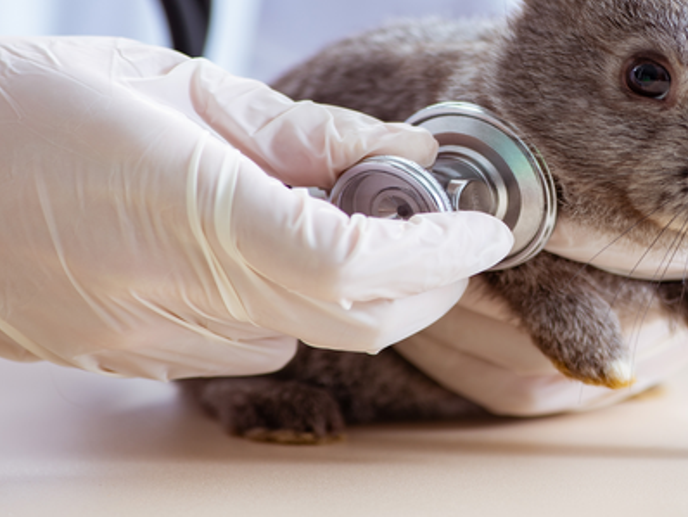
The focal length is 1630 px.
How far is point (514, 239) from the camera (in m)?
0.422
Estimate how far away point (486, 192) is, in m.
0.418
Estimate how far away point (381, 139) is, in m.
0.414
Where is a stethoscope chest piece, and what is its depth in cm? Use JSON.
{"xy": [460, 178], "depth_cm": 41.9}
